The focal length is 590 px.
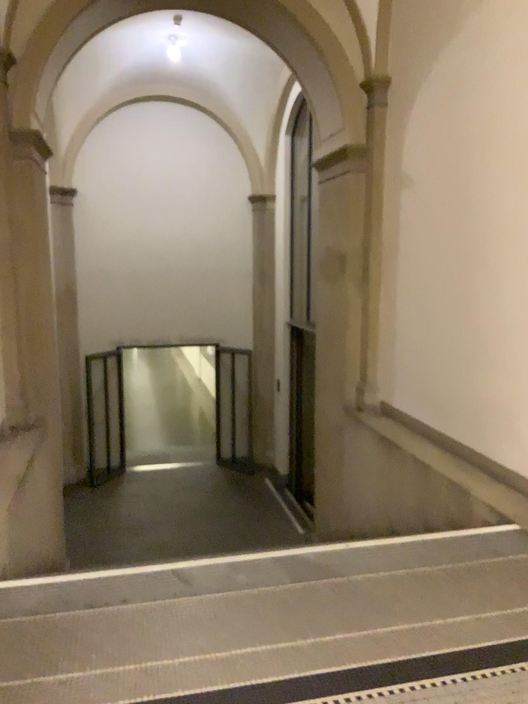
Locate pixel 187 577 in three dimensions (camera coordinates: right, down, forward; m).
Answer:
(-0.36, 1.06, 2.75)

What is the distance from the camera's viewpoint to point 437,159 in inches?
184

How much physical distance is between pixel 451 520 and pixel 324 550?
1501 millimetres

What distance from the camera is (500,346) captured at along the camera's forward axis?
12.9ft

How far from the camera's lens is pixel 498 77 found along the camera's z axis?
3.86 m

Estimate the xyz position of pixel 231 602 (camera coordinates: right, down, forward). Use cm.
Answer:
(-15, 110, 257)

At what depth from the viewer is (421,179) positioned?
4.94 meters

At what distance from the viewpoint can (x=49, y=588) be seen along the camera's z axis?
266 cm

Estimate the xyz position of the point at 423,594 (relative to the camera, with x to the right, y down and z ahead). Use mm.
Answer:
(713, 1098, 2662)

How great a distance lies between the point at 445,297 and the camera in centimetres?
459

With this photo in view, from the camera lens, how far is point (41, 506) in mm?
4145

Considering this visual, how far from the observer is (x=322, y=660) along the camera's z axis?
2.21 metres

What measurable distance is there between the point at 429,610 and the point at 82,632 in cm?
144

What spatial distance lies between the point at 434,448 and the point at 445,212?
6.08 ft

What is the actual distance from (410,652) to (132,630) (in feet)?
3.61

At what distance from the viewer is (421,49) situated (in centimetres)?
491

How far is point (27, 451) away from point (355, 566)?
8.68ft
